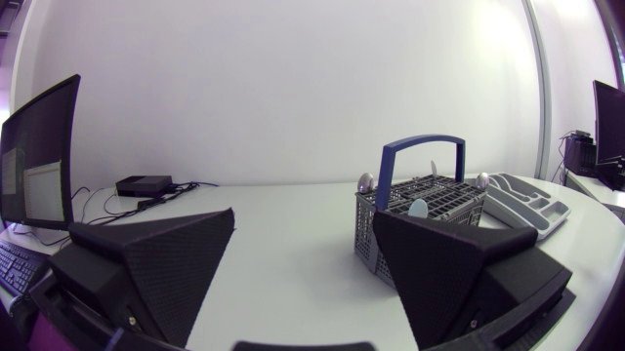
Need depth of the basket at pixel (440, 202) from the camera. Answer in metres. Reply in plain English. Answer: Depth: 0.288 metres.
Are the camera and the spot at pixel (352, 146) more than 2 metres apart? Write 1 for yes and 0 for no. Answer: 0
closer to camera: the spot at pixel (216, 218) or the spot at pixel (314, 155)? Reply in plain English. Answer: Going with the spot at pixel (216, 218).
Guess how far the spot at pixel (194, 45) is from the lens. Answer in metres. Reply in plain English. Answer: I'd say 0.700 metres.
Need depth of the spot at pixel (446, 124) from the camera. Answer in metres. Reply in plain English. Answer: It's roughly 0.771 metres from the lens.
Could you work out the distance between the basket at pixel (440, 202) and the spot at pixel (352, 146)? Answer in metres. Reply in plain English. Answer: ~0.513 metres
